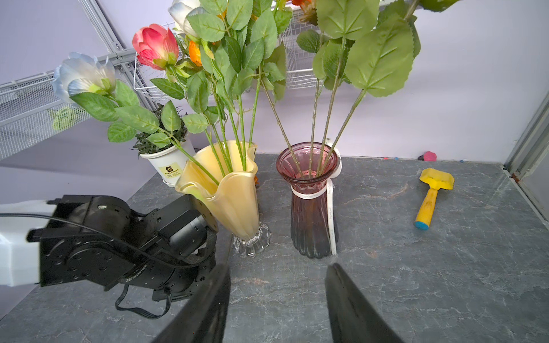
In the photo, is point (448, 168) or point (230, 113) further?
point (448, 168)

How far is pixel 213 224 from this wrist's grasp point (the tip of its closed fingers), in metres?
0.207

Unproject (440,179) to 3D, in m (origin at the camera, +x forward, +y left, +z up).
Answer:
(0.469, -0.402, -0.031)

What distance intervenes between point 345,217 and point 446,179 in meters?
0.260

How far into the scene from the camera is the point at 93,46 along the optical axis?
638 millimetres

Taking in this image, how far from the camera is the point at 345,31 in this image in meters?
0.252

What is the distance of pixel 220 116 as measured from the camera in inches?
14.12

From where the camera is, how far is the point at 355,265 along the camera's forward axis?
385mm

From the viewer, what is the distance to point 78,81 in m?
0.279

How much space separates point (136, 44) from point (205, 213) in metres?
0.276

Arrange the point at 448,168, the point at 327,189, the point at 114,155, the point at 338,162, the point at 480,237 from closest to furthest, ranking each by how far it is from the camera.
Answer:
the point at 338,162, the point at 327,189, the point at 480,237, the point at 448,168, the point at 114,155

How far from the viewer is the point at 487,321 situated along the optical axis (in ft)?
0.959

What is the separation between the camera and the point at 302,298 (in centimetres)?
36.0

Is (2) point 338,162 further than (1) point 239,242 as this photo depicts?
No

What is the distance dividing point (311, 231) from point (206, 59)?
0.336m

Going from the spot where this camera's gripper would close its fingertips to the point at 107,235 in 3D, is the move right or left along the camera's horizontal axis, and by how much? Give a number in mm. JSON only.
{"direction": "left", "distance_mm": 174}

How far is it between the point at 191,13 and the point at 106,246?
310 mm

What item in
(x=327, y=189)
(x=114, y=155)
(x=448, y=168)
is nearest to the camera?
(x=327, y=189)

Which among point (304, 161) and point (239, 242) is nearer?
point (304, 161)

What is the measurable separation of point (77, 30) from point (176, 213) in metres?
0.756

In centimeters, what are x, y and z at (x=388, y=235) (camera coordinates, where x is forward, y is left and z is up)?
(42.0, -24.6, -13.9)

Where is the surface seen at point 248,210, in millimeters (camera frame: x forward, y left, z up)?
(361, 50, -77)

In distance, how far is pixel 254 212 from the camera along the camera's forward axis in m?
0.381

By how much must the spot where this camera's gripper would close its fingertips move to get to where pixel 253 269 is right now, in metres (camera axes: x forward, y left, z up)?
(0.322, 0.049, -0.158)

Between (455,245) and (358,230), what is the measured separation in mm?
175

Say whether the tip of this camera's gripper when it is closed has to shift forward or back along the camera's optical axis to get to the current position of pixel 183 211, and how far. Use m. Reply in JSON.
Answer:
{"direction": "forward", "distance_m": 0.150}

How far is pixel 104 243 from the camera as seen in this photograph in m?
0.196
